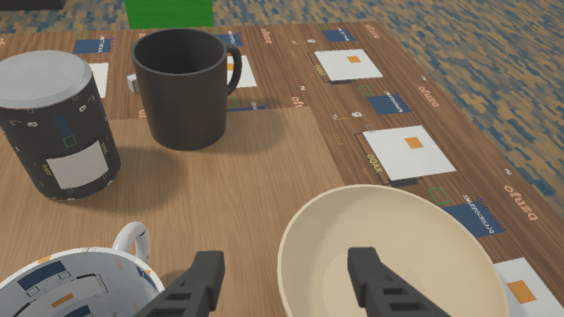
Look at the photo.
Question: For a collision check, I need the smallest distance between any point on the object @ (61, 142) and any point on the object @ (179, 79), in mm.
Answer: ~38 mm

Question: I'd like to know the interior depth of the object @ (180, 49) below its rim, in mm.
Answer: ~90 mm

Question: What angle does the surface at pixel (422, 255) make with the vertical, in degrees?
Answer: ~58 degrees

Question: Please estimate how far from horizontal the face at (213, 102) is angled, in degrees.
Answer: ~89 degrees

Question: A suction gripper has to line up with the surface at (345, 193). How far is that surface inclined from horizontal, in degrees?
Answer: ~79 degrees

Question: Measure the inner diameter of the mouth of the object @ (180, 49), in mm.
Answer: ~81 mm

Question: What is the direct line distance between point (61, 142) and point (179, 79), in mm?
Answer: ~104 mm

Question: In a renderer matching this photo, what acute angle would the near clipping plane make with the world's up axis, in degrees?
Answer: ~45 degrees

